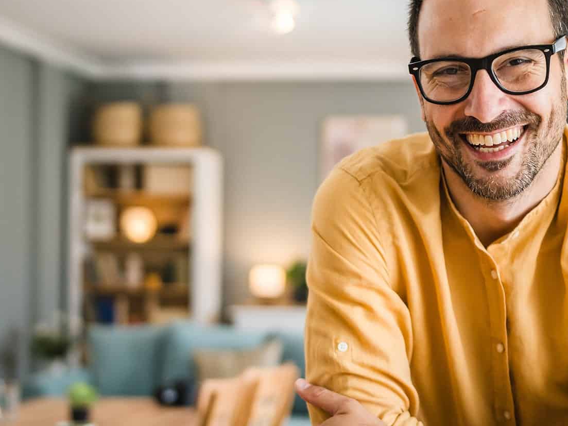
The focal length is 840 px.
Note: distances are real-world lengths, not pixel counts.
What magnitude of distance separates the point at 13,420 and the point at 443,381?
2477mm

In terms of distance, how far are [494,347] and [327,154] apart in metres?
5.80

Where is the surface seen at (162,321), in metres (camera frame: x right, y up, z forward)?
(-0.95, -0.85, 6.75)

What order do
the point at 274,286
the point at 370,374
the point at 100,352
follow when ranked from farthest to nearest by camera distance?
the point at 274,286
the point at 100,352
the point at 370,374

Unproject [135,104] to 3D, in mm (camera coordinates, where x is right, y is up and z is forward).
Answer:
(-1201, 881, 6988)

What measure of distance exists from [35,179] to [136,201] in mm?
857

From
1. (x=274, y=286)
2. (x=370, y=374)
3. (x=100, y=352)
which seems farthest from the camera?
(x=274, y=286)

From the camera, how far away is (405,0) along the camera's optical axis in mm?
4933

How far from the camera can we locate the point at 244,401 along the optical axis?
9.47 ft

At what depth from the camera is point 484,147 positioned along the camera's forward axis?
118cm

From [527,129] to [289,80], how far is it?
6040mm

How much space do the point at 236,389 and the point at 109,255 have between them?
4381mm

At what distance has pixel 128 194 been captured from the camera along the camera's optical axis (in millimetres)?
6922

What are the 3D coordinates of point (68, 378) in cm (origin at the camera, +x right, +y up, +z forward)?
(-117, -90, 470)

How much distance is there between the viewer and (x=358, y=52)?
21.4ft

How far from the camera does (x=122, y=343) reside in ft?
16.9

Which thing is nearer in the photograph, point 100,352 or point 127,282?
point 100,352

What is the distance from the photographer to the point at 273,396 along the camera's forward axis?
10.4 ft

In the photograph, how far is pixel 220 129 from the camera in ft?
23.8

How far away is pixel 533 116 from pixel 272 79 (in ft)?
19.9

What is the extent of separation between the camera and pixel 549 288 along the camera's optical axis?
1.27 metres

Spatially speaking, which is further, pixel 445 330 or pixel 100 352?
pixel 100 352
